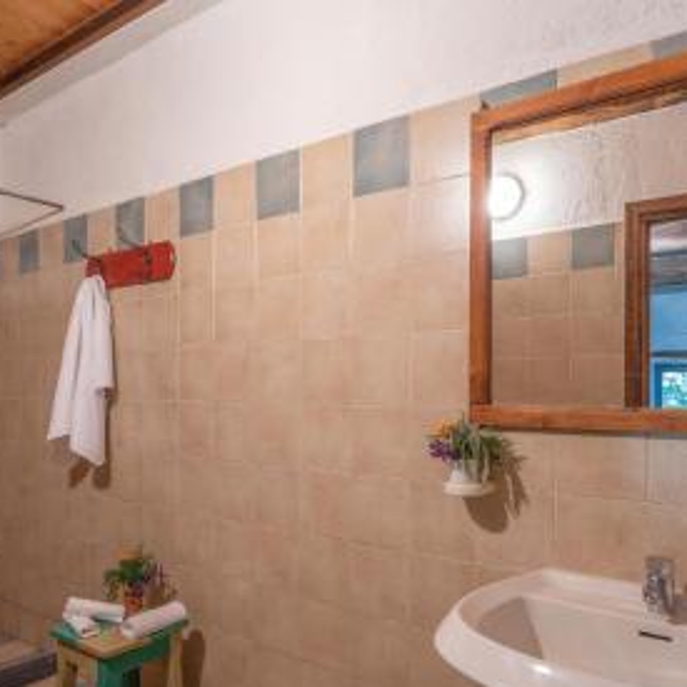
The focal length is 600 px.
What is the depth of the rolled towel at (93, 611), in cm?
185.6
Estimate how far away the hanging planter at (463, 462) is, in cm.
135.7
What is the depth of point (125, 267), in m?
2.119
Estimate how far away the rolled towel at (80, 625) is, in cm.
181.2
